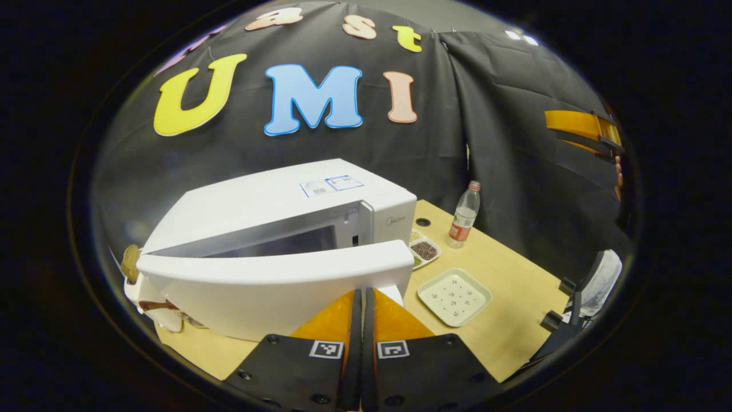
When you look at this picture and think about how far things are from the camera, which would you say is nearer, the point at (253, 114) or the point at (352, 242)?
The point at (352, 242)
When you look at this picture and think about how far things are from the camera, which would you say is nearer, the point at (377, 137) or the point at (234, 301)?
The point at (234, 301)
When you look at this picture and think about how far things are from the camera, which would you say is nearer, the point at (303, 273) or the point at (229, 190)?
The point at (303, 273)
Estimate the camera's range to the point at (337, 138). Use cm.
60.2 cm
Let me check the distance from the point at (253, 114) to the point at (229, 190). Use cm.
34.3 cm
